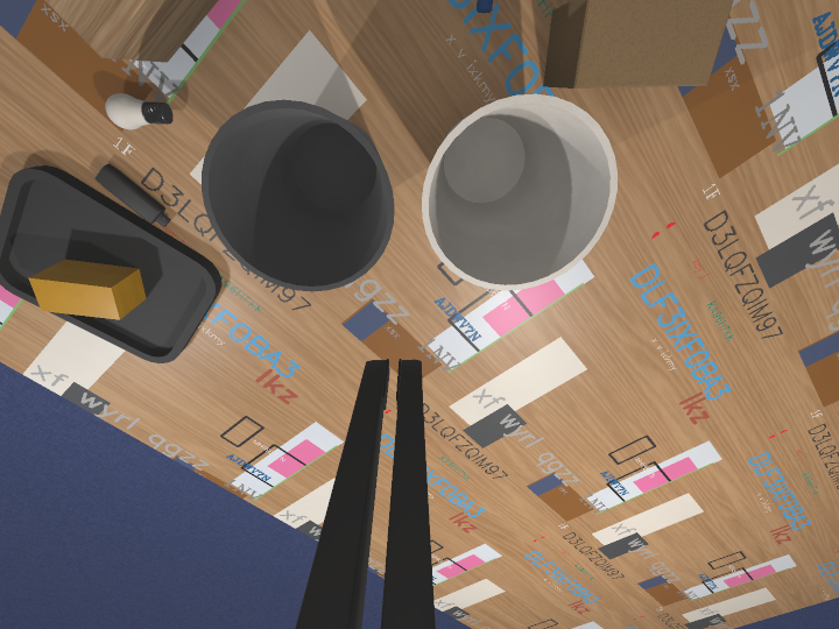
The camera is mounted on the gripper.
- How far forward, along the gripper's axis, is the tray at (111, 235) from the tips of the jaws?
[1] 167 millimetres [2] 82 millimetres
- [1]
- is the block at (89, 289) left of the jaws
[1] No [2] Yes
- [2]
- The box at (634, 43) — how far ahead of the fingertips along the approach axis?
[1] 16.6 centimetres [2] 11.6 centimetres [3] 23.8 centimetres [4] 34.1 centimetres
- [2]
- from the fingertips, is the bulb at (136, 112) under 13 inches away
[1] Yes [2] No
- [1]
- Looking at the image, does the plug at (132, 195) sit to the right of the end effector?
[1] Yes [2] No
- [2]
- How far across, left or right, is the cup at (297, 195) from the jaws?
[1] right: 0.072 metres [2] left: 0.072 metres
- [2]
